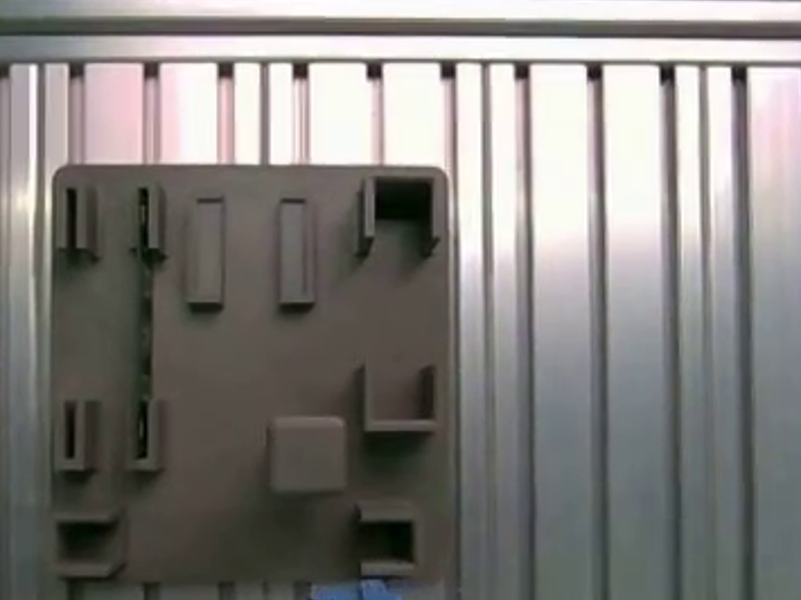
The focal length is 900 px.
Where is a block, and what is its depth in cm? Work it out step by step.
Location: (307, 456)
Edges: (269, 455), (346, 455)
Span in the image = 346 - 269 = 77 px
Physical span ~ 2.8 cm
Depth = focal length * physical span / span in the image = 900 * 2.8 / 77 = 32.7 cm
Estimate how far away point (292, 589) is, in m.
0.471
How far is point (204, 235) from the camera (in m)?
0.454
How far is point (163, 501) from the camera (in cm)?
46.0
